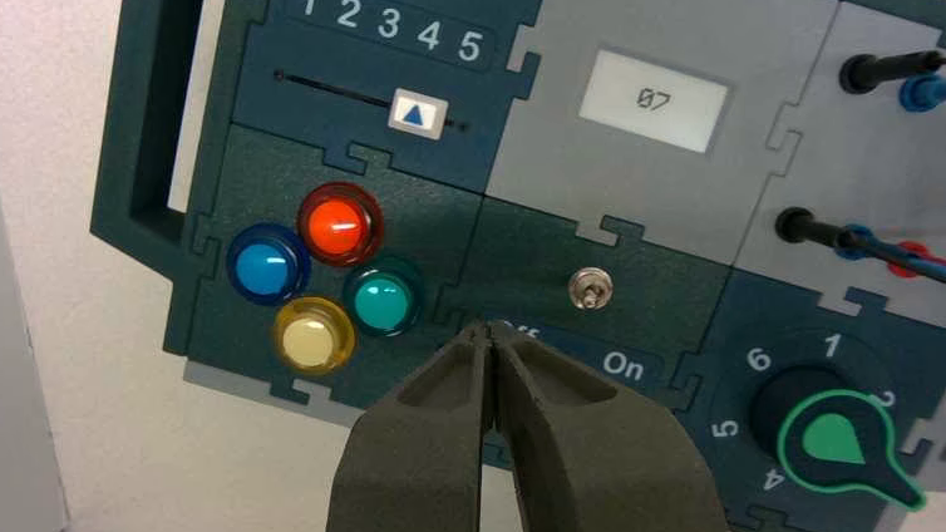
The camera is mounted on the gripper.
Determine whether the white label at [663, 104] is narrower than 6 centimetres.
Yes.
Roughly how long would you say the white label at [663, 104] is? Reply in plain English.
I make the white label at [663, 104] about 4.9 centimetres.
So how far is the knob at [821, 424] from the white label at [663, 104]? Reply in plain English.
The distance is about 13.7 centimetres.
